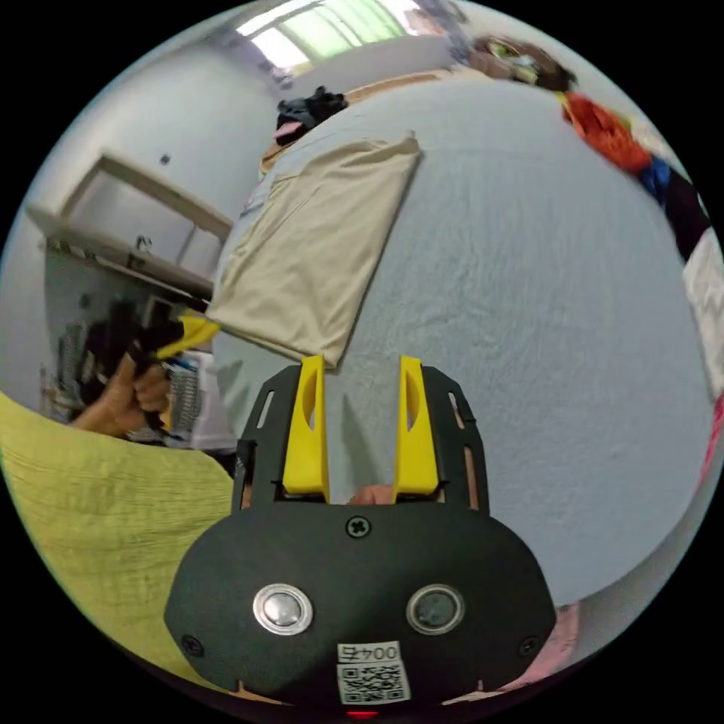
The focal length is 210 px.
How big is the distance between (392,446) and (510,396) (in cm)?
16.7

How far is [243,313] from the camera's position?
0.43 m

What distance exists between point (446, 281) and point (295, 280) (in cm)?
27.5

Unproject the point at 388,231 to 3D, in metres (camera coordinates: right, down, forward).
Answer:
(0.044, -0.242, 0.331)

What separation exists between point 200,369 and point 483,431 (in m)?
1.92

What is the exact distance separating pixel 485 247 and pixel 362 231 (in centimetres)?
20.9

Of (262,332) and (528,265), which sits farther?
(262,332)

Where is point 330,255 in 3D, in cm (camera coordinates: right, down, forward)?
(-6.1, -20.5, 35.0)

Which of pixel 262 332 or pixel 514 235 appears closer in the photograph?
pixel 514 235

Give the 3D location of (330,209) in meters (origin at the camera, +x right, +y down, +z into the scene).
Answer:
(-0.072, -0.341, 0.377)

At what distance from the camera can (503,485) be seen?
209mm

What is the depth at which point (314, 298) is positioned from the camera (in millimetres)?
350

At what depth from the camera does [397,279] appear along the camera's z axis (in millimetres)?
311

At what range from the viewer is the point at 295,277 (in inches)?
14.87

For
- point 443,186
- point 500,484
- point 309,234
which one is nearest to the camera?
point 500,484

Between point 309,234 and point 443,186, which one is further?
point 309,234

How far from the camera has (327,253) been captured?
13.90 inches

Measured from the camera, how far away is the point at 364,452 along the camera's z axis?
289 mm

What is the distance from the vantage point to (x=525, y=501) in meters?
0.19

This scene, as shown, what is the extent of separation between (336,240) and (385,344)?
224 millimetres

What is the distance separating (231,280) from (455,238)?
53.9 centimetres

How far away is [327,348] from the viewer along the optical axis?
32.1cm

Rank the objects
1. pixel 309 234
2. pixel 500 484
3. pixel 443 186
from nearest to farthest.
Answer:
pixel 500 484 < pixel 443 186 < pixel 309 234
